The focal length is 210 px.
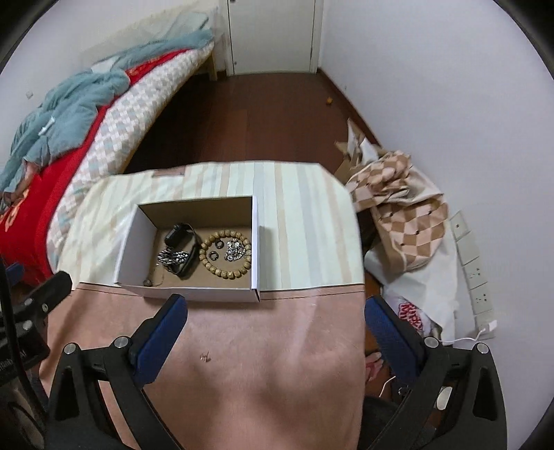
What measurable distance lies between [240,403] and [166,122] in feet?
5.457

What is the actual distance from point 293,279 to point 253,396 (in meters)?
0.166

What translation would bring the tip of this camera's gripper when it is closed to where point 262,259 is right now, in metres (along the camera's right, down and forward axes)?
(-0.019, -0.002, 0.168)

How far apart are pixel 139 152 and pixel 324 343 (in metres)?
1.431

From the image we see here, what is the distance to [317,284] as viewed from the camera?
0.917 ft

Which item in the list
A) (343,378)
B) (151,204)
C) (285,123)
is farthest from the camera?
(285,123)

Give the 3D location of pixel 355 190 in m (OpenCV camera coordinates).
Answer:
(0.245, -0.138, 0.616)

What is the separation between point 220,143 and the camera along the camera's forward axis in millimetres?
1113

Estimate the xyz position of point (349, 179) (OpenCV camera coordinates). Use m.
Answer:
(0.254, -0.192, 0.682)

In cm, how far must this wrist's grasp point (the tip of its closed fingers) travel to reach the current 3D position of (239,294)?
10.8

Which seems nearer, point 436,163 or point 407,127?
point 436,163

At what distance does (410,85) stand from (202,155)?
1109 mm

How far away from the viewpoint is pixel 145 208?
0.878 ft

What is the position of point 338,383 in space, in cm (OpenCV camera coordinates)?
(8.0, 18.8, 21.5)

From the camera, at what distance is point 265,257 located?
0.982 ft

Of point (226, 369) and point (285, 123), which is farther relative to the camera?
point (285, 123)

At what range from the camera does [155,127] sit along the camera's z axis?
1231mm

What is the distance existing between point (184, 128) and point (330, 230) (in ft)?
4.348

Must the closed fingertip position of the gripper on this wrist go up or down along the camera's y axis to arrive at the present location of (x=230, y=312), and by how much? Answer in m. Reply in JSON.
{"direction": "down", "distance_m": 0.064}

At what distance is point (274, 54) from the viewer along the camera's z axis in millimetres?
1549

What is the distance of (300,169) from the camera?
373mm

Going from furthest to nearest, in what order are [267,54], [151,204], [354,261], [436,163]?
1. [267,54]
2. [436,163]
3. [354,261]
4. [151,204]

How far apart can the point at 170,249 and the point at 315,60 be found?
2.317 meters

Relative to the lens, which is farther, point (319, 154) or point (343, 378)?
point (319, 154)

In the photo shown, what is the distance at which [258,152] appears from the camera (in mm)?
1073

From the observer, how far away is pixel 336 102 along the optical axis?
139.7 centimetres

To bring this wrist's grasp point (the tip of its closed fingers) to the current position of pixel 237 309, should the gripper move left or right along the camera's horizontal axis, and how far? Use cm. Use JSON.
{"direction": "left", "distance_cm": 5.1}
